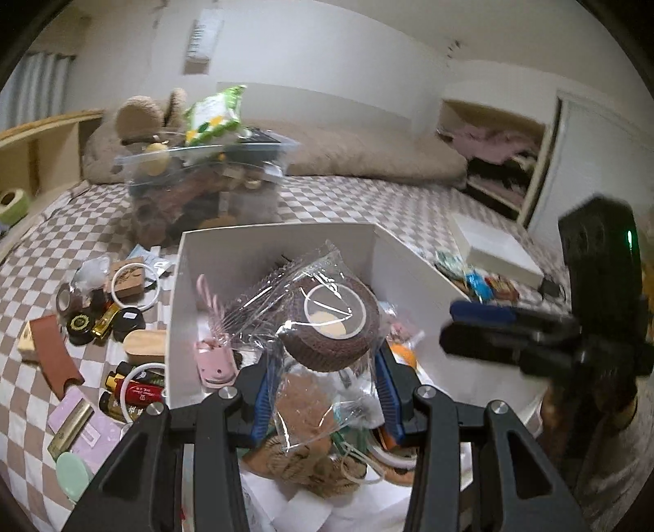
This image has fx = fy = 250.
nearer the camera? the checkered bed @ (368, 204) or the brown tape roll @ (332, 325)
Format: JSON
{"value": "brown tape roll"}
Who is nearer to the camera, the surface at (453, 266) or the surface at (181, 148)? Format: JSON
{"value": "surface at (181, 148)"}
The surface at (499, 275) vs the open white box @ (269, 241): is the first one nearer the camera? Format: JSON
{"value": false}
10 cm — is the surface at (433, 383) closer than that to the camera? Format: JSON
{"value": false}
Next, the distance between the surface at (181, 148) and the checkered bed @ (368, 204). I need it in centimetres. Format: JSON
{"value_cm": 61.2}
How far does the surface at (368, 114) sit from the open white box @ (269, 241) (centimetres)? Format: JSON
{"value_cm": 133.2}
How far back from the lens is the surface at (162, 211) (centimetres)? Format: JSON
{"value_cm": 39.6}
